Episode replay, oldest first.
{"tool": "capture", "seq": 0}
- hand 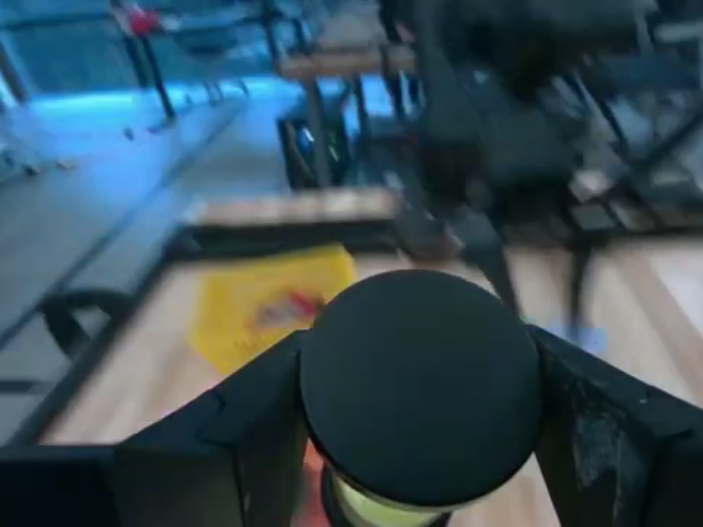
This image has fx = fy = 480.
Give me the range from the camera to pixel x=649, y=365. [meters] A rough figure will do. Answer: It's roughly 0.4 m from the lens.
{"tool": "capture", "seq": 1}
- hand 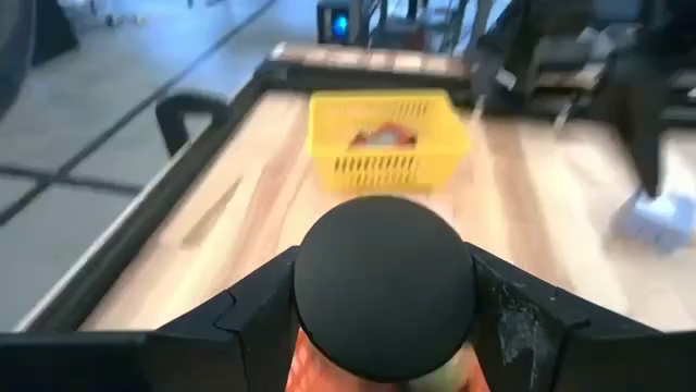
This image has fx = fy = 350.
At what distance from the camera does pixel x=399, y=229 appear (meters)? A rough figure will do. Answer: 0.1 m from the camera.
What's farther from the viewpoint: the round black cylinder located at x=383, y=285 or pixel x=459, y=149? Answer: That would be pixel x=459, y=149.
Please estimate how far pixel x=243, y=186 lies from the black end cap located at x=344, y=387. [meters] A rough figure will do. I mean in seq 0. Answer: My estimate is 2.9 m.
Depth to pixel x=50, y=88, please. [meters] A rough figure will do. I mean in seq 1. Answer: I'd say 2.3 m.
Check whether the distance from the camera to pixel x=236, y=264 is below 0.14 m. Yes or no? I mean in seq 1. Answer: No
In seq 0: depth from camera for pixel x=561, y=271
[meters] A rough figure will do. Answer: Estimated at 0.5 m.
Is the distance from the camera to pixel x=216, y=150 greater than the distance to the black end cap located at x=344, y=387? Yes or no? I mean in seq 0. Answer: Yes
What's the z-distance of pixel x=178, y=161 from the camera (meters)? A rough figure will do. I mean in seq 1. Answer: Depth: 0.4 m.
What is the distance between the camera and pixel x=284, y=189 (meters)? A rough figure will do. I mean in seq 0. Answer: Estimated at 2.8 m.
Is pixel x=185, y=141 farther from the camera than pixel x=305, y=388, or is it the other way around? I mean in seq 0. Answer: Farther: pixel x=185, y=141
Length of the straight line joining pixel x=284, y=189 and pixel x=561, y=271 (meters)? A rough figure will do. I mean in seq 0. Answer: Looks like 2.4 m.
